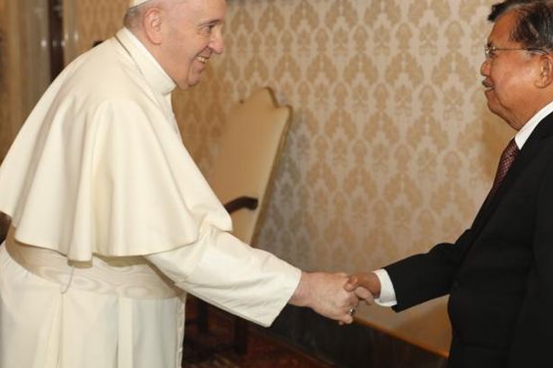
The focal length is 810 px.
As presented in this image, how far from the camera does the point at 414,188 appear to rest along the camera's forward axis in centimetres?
430

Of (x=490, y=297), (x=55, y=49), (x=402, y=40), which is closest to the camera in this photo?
(x=490, y=297)

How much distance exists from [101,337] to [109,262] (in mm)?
217

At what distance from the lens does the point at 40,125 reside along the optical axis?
8.48 feet

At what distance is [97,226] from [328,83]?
8.89ft

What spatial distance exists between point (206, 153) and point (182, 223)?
380 centimetres

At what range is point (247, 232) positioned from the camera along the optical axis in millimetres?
4721

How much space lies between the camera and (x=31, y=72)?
28.8ft

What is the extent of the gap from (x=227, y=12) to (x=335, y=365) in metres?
2.51

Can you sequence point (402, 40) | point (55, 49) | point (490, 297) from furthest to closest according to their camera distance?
point (55, 49)
point (402, 40)
point (490, 297)

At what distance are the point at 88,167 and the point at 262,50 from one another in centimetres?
321

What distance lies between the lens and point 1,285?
252 cm

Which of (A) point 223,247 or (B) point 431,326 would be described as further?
(B) point 431,326

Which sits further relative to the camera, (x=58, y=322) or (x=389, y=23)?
(x=389, y=23)

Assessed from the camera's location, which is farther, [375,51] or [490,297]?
[375,51]

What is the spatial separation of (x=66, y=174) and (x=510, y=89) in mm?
1289

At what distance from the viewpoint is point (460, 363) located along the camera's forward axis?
88.1 inches

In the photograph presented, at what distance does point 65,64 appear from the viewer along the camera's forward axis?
28.6ft

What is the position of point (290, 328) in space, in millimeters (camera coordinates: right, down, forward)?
(90, 908, 5135)

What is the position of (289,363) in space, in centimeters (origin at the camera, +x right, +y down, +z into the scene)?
(8, 107, 487)

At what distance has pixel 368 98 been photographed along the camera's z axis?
4548 millimetres

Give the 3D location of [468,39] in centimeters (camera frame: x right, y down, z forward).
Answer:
(93, -70, 389)

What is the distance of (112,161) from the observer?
7.54 feet
